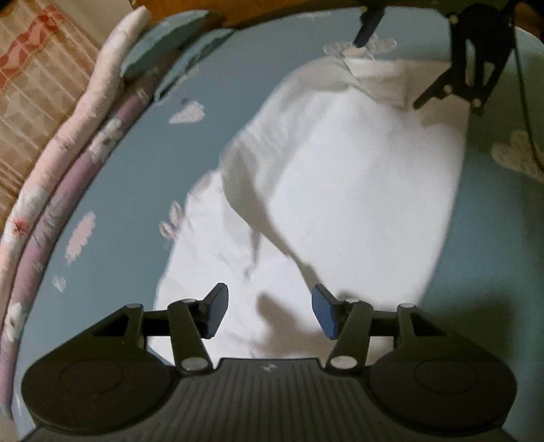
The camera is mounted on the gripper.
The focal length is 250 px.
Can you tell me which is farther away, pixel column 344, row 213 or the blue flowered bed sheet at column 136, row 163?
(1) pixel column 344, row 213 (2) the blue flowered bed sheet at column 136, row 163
2
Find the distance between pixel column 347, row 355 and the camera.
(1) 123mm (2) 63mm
2
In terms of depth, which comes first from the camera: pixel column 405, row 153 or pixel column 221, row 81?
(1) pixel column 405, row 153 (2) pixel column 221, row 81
1
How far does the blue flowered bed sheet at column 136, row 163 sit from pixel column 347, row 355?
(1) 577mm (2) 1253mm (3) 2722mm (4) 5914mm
1
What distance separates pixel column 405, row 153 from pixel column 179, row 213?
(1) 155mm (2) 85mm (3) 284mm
3
